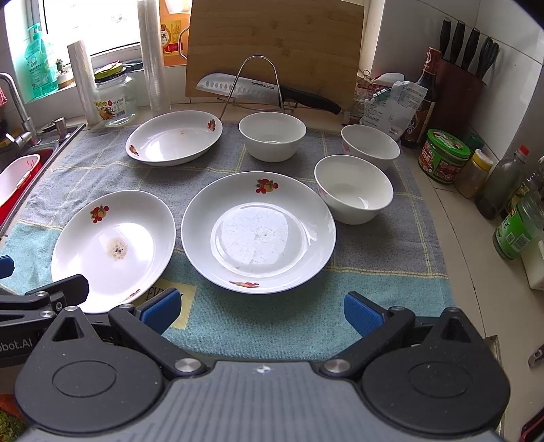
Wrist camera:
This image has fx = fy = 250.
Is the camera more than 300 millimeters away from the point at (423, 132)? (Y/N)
Y

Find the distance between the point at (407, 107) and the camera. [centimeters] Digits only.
41

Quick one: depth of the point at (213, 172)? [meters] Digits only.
0.39

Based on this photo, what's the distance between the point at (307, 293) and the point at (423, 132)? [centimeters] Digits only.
47

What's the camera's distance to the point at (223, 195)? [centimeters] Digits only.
34

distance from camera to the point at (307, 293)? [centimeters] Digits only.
28

